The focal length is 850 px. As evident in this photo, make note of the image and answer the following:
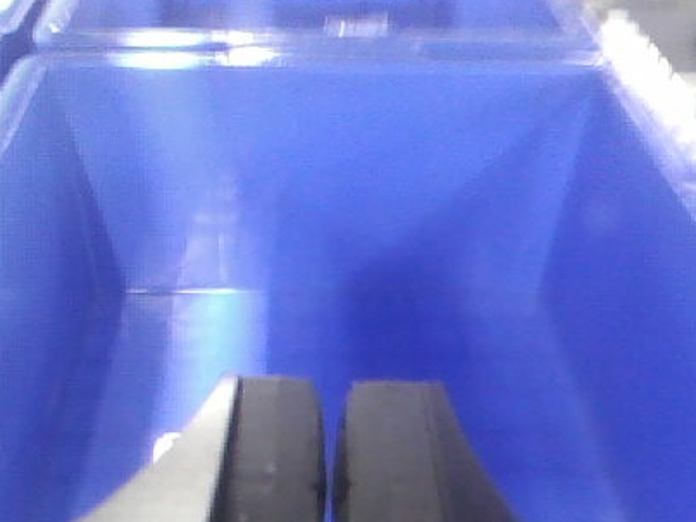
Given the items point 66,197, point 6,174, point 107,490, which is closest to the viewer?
point 6,174

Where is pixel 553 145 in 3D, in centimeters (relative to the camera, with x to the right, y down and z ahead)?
(12.5, -7.0, 52.4)

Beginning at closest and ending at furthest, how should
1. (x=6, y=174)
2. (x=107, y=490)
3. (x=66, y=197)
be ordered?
(x=6, y=174) < (x=107, y=490) < (x=66, y=197)

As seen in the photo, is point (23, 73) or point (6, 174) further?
point (23, 73)

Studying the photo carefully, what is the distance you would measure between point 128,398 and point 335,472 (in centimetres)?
42.2

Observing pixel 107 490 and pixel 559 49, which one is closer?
pixel 107 490

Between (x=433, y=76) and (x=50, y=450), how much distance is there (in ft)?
0.99

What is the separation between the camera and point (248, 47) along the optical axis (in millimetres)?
503

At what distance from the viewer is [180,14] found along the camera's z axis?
919 millimetres

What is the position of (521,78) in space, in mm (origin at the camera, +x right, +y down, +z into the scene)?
(101, -107, 501)

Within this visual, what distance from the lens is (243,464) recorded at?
100 mm

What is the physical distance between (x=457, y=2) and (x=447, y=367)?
0.43 meters

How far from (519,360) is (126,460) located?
0.24 metres

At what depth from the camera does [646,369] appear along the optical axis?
43.0cm

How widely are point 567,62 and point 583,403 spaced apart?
0.20 m

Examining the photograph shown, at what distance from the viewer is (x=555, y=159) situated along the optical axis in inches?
20.82

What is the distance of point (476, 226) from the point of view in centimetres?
55.7

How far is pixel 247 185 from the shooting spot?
529 millimetres

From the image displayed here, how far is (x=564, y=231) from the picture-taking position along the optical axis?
0.54 m

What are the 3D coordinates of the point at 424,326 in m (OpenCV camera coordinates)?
(0.050, 0.043, 0.561)

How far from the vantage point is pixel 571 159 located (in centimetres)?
52.8

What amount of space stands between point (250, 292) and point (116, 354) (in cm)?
10.0

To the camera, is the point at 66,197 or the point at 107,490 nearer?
the point at 107,490
